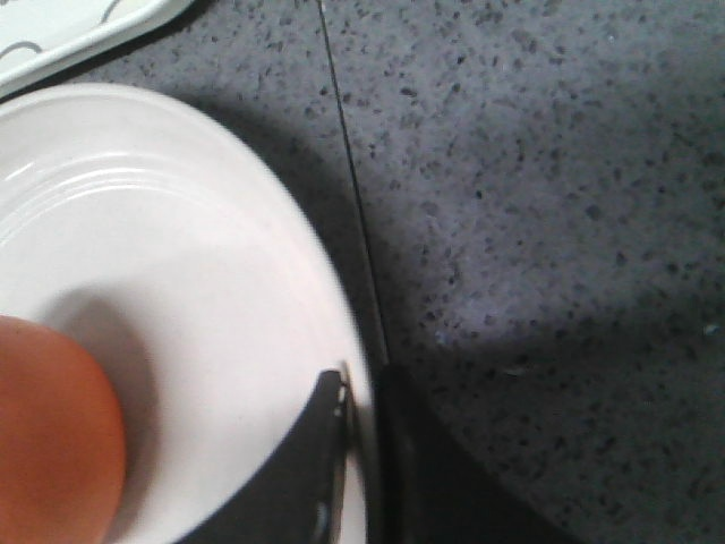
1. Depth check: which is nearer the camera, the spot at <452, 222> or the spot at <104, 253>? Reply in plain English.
Of the spot at <452, 222> and the spot at <104, 253>, the one in front from the camera's view is the spot at <452, 222>.
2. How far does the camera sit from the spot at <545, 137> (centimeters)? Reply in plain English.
The spot at <545, 137> is at a depth of 12.8 cm.
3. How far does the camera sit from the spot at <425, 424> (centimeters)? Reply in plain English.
The distance from the camera to the spot at <425, 424> comes out to 8.9 cm.
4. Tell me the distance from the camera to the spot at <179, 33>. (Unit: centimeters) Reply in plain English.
Looking through the camera, the spot at <179, 33> is about 17.5 cm away.
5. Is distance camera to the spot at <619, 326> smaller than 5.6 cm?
no
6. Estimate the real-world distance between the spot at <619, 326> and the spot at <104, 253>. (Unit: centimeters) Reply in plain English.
A string stretched from the spot at <619, 326> to the spot at <104, 253> would measure 13.7 cm.
